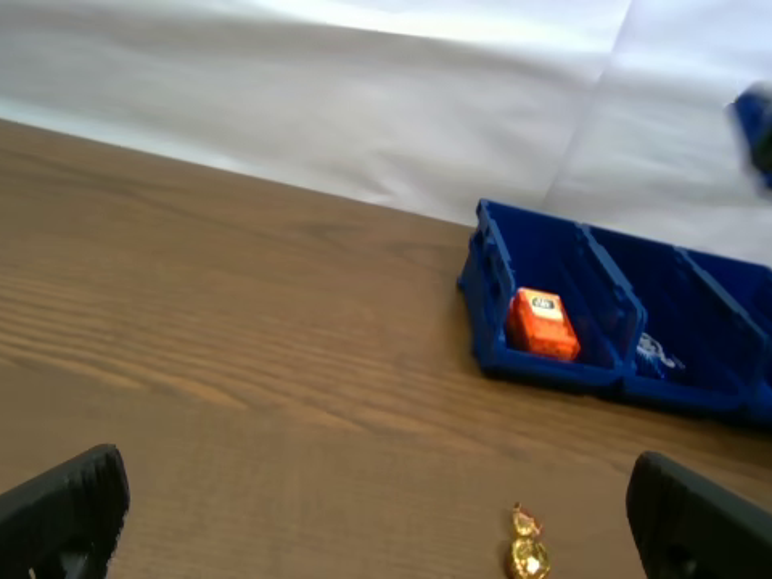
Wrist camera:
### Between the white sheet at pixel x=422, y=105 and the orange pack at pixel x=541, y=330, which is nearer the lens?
the orange pack

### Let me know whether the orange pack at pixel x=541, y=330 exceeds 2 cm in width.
yes

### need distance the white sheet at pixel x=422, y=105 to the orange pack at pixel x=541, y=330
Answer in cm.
28.2 cm

